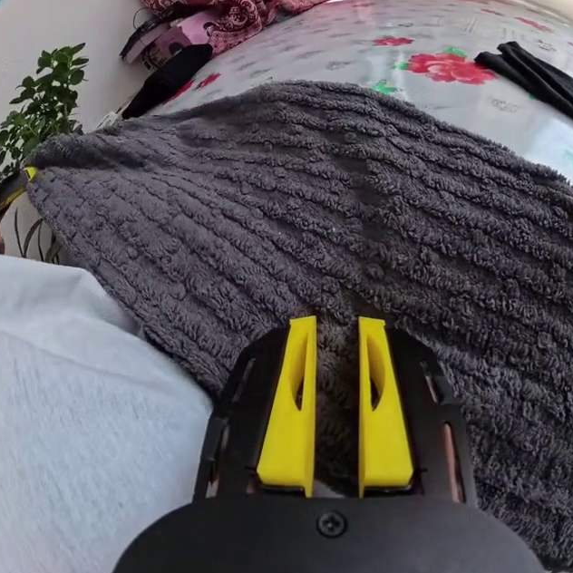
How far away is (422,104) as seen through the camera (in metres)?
0.238

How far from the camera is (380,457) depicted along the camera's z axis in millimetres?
54

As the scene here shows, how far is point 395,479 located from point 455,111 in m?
0.347

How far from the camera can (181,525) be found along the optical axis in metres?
0.038

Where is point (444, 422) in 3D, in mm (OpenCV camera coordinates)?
(46, 39, 59)

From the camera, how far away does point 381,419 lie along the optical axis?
0.064 m

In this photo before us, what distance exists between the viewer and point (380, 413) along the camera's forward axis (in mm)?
66

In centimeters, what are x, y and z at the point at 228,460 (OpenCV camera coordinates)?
(-1.7, 4.6, 5.9)

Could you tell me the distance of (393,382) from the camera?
0.250 ft

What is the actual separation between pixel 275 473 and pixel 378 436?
0.030 metres

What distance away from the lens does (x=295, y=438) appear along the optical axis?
0.208 ft

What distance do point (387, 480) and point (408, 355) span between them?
0.049m

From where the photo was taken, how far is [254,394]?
0.261 ft

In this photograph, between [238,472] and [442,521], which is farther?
[238,472]

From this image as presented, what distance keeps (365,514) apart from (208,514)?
34 millimetres

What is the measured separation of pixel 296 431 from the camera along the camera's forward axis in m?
0.065

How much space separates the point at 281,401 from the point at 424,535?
5.6 cm

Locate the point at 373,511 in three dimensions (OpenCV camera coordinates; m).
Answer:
(0.017, 0.045, 0.037)

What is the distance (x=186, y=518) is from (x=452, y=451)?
71 millimetres
